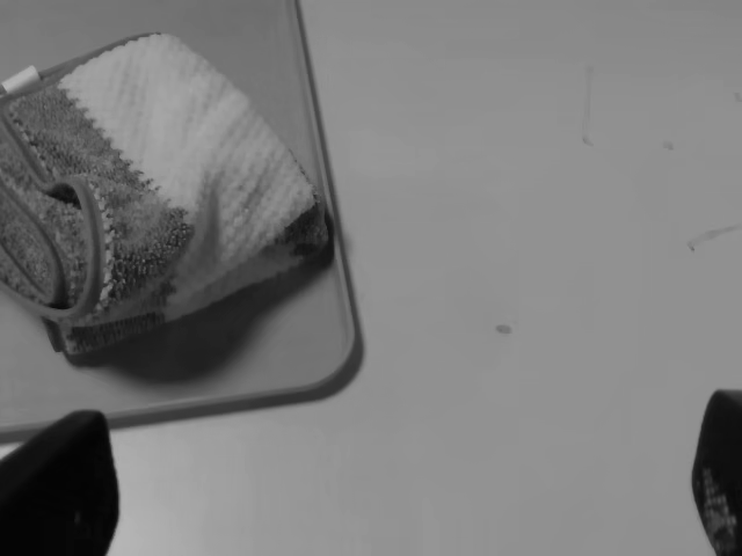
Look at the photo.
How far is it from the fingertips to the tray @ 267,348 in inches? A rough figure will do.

11 inches

